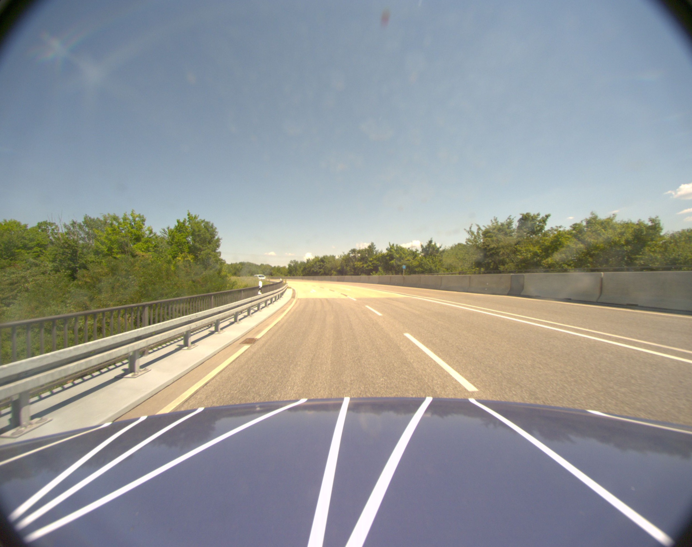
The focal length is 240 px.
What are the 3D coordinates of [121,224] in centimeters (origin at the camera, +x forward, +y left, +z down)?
(3365, 3125, -716)

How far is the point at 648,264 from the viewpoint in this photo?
1239 cm

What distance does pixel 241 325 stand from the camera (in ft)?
26.5

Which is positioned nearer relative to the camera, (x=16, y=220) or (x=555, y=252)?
(x=555, y=252)

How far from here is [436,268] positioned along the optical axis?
35.2 meters

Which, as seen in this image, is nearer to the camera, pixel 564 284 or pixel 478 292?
pixel 564 284

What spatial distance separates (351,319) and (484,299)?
847 cm

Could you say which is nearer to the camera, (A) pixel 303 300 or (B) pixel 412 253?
(A) pixel 303 300

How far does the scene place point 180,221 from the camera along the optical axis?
34.3 meters

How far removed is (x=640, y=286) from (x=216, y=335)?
13.1m

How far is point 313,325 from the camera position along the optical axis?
27.2ft

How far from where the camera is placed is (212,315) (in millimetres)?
6133

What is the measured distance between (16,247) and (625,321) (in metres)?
64.0

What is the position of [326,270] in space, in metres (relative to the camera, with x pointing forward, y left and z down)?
(76.27, 6.39, -1.93)

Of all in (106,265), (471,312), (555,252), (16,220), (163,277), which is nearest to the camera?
(471,312)

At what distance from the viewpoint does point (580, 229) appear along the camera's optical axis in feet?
58.9

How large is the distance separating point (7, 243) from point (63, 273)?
21002mm

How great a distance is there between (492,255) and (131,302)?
34694 millimetres

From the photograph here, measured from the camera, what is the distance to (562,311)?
347 inches

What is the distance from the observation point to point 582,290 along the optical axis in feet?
31.9

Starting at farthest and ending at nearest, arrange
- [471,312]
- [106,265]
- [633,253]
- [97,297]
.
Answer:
[106,265] > [97,297] > [633,253] > [471,312]

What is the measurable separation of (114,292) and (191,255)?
1002cm

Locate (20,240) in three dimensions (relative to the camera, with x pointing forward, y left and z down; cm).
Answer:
(3640, 4901, -533)
